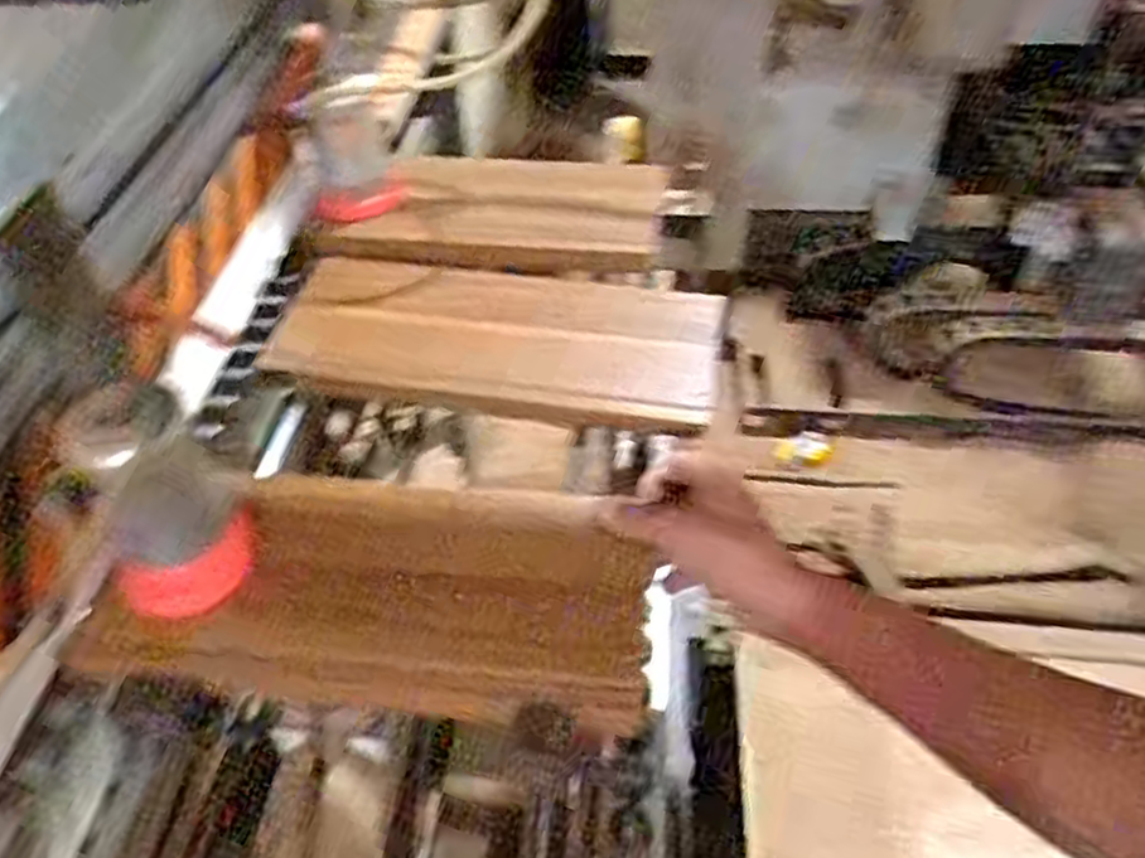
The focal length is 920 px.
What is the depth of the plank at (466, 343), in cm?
73.5
